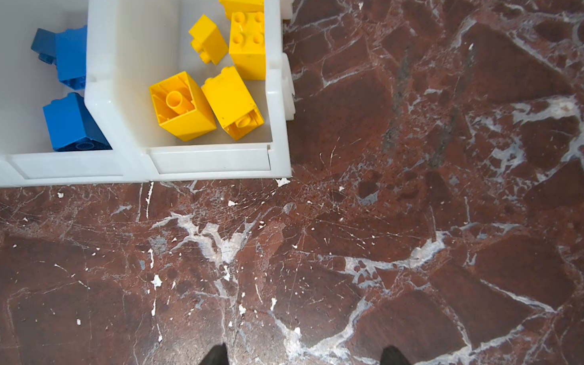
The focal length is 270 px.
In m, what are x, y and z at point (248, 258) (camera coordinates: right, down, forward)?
(-0.038, 0.063, 0.235)

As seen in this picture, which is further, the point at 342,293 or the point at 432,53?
the point at 432,53

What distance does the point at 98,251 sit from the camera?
0.26 metres

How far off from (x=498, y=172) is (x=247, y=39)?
0.23 m

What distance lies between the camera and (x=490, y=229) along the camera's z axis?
21.1 centimetres

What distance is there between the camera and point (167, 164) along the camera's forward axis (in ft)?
0.70

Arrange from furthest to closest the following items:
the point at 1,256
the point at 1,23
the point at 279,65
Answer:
1. the point at 1,256
2. the point at 1,23
3. the point at 279,65

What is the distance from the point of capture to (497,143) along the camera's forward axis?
0.22 m

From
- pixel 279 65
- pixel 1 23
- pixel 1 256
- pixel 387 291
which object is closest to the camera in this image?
pixel 279 65

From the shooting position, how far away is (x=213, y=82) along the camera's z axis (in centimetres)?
22.5

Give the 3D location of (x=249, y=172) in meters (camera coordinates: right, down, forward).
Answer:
(-0.033, -0.007, 0.212)

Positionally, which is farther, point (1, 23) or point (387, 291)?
point (1, 23)

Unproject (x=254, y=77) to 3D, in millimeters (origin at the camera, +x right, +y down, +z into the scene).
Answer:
(-33, -86, 249)

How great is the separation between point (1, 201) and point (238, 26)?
0.28m

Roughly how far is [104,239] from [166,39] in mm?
180

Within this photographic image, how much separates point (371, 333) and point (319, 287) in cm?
5.4

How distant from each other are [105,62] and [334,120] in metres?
0.17

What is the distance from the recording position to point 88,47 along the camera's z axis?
19.2cm

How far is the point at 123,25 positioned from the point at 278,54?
11.3cm

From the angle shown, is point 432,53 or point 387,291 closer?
point 387,291

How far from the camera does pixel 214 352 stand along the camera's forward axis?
86mm

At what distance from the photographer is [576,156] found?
0.21 metres

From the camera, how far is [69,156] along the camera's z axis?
0.731 feet
